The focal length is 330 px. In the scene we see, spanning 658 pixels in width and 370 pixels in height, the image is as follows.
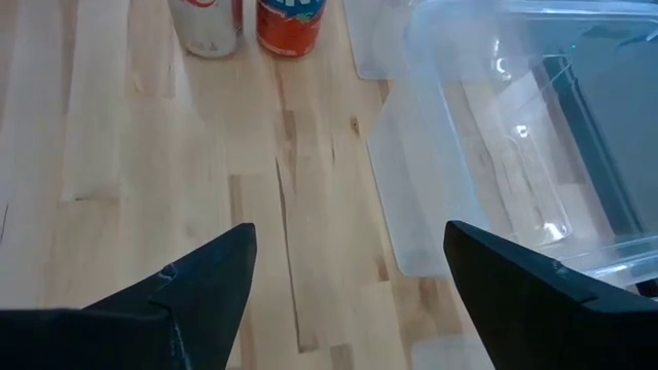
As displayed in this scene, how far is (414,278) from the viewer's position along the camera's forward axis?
0.30 metres

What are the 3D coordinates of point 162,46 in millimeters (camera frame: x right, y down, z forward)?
(-162, -135, 329)

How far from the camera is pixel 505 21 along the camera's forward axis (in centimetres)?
23.2

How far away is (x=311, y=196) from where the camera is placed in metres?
0.31

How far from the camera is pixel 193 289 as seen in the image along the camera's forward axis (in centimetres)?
6.7

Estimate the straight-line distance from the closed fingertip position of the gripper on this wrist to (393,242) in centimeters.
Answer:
21.2

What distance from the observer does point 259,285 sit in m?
0.28

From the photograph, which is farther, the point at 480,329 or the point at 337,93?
the point at 337,93

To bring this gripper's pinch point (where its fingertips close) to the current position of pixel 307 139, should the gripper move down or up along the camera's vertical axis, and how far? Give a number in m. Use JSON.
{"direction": "up", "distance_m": 0.062}

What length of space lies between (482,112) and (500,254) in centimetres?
34.7

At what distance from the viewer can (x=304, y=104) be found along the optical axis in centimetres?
34.1

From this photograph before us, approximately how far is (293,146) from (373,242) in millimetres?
118

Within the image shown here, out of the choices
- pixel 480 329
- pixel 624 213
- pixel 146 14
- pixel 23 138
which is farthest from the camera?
pixel 624 213

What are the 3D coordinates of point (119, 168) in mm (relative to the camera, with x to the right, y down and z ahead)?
(-176, -13, 282)

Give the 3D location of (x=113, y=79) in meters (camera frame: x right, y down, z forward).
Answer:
(-0.197, -0.096, 0.307)

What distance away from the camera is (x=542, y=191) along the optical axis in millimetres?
367

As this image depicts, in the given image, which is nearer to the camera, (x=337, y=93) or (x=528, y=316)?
(x=528, y=316)

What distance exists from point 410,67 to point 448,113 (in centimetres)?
4.0

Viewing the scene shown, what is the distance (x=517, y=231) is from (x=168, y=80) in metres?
0.38

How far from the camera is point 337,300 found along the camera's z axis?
28.4 cm

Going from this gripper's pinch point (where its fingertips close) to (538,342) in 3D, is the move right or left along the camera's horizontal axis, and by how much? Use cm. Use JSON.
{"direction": "right", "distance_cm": 3.6}

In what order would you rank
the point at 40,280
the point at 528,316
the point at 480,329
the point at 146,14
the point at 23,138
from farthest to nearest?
the point at 146,14
the point at 23,138
the point at 40,280
the point at 480,329
the point at 528,316

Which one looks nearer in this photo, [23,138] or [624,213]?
[23,138]

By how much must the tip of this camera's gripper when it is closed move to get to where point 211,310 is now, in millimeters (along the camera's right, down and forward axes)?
(-36, 10, -35)

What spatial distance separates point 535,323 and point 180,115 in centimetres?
31.2

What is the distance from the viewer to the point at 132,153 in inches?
11.36

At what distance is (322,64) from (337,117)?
2.61 inches
